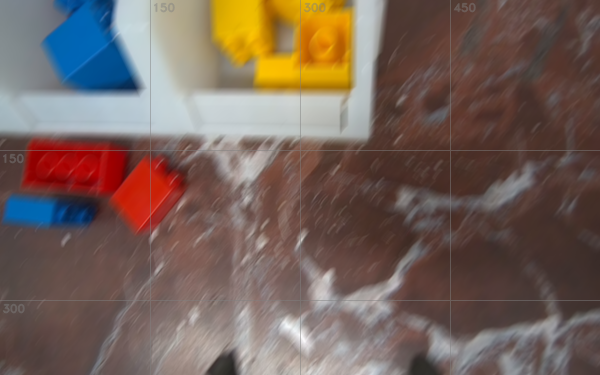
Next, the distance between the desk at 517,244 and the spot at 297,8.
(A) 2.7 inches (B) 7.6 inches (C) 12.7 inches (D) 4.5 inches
B
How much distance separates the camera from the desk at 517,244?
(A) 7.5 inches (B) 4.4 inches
A
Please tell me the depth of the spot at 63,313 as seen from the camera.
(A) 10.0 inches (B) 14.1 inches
A
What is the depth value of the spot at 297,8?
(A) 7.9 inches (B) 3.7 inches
A
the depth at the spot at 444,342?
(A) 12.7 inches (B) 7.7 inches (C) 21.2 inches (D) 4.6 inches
B
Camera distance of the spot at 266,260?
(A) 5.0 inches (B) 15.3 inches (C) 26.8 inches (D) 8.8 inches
D
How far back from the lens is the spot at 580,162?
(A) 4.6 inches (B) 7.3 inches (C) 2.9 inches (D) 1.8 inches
B
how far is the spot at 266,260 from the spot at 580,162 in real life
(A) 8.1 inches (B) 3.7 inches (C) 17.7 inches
A
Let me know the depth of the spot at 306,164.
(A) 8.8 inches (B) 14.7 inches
A
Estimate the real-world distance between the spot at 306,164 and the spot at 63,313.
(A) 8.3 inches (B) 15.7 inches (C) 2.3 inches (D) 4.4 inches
A
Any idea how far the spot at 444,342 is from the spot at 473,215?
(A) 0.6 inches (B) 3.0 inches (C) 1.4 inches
B
